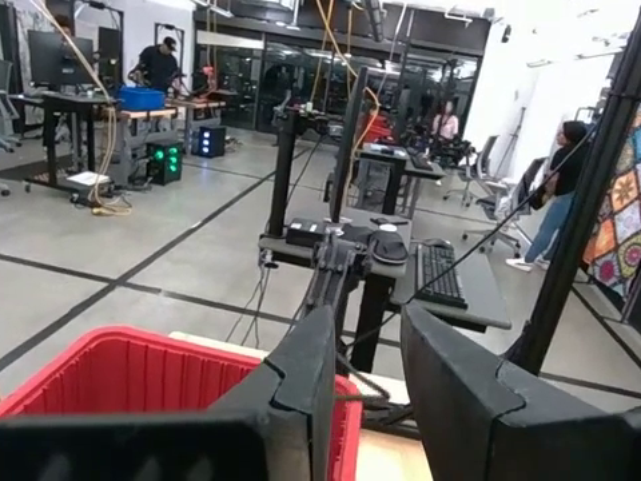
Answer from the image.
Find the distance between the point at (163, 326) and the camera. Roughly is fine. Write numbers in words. Two hundred fifty-eight centimetres
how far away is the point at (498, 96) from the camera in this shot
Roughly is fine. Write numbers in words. Five hundred eighty centimetres
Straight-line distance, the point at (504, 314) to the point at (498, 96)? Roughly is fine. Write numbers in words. Five hundred twenty-eight centimetres
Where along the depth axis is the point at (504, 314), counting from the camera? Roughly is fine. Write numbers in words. One hundred thirty-five centimetres
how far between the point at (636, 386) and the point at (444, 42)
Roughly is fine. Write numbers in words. Four hundred sixty-five centimetres
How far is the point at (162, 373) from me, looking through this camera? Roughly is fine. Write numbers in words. Seventy-one centimetres
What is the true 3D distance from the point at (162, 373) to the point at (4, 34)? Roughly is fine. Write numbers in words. Six hundred sixty-three centimetres
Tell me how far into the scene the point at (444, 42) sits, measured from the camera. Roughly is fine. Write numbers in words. Five hundred seventy-eight centimetres
